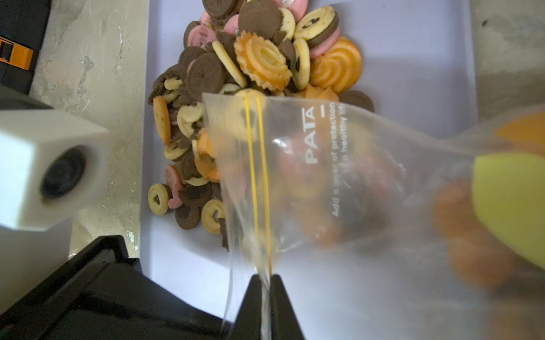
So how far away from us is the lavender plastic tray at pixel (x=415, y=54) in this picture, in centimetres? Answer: around 13.4 centimetres
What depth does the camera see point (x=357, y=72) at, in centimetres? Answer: around 14.1 centimetres
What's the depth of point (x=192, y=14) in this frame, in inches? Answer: around 8.4 inches
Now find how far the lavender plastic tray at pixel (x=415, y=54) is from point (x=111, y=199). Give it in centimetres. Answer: around 34.0 centimetres
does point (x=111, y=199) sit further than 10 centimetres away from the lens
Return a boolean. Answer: true
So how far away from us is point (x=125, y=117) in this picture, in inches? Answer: around 9.9 inches
